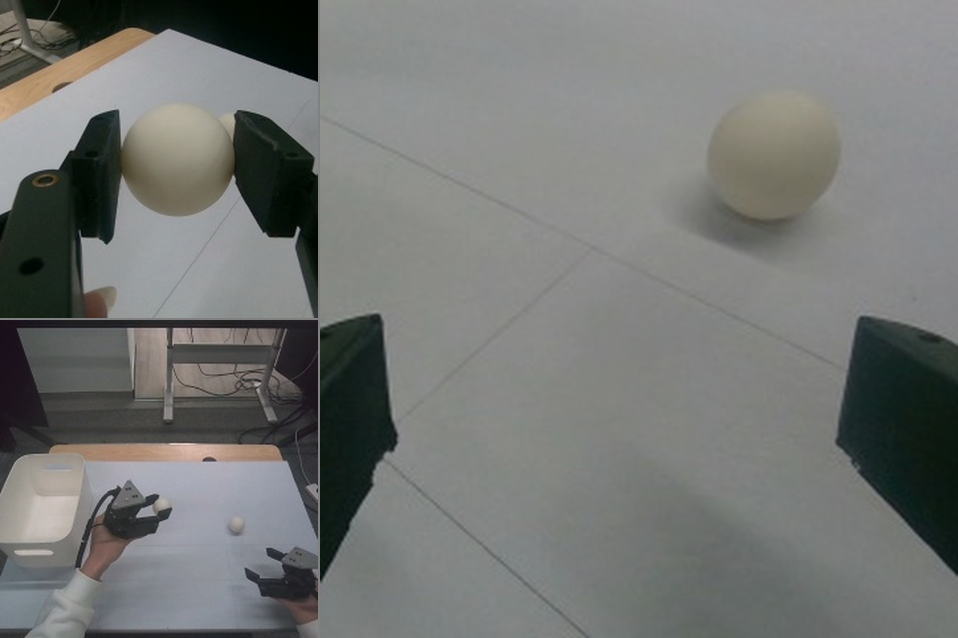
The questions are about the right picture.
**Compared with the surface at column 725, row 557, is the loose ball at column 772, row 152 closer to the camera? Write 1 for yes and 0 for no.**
0

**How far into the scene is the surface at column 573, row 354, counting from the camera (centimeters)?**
15.9 cm.

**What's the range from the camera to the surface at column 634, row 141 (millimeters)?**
232 mm.

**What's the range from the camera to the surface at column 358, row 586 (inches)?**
4.5 in.

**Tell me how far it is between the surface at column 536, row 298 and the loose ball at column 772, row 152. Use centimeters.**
8.1 cm.

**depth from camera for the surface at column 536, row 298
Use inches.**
6.8 in.

